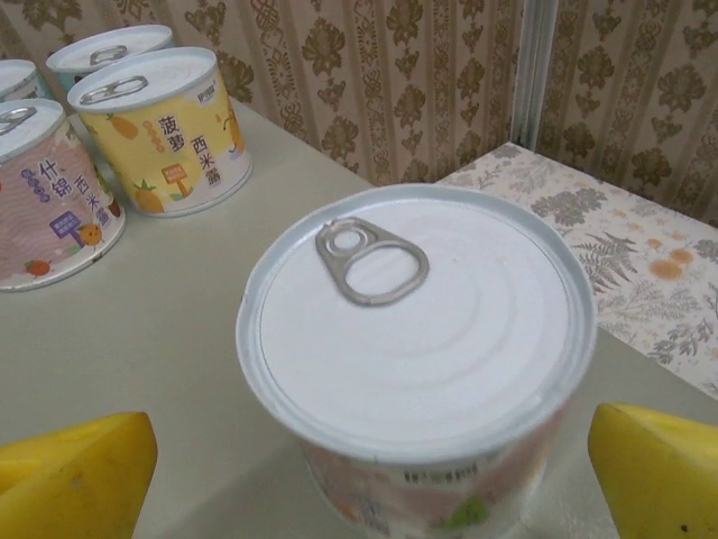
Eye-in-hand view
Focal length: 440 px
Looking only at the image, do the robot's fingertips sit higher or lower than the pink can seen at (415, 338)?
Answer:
lower
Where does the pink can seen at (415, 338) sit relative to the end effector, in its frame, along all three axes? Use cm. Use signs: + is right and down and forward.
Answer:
(0.8, -2.3, 0.1)
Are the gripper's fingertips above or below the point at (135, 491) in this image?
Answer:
above
